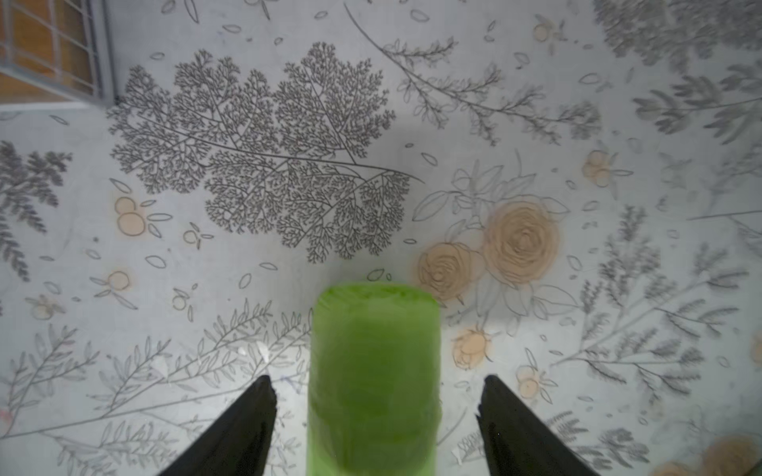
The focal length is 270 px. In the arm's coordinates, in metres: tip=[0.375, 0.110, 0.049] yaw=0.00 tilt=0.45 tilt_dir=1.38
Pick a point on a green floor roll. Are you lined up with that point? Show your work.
Green floor roll: at (373, 329)
Where the gripper would land: (379, 390)
Offset right in the image ≈ -0.003 m
Offset up in the image ≈ 0.023 m
Image right, in the arm's axes = (cos(yaw), sin(yaw)) = (cos(0.00), sin(0.00)) = (1.000, 0.000)
Image up, in the arm's axes = (-sin(yaw), cos(yaw)) = (0.000, 1.000)
Move = offset right × image right + offset up × image up = -0.003 × (1.000, 0.000) + 0.023 × (0.000, 1.000) = (-0.003, 0.023) m
New position = tip + move = (0.375, 0.110) + (-0.003, 0.023) = (0.372, 0.133) m
Distance to move = √((-0.003)² + 0.023²) = 0.023 m
Lined up (within 0.02 m)? 0.023 ≥ 0.02, so no
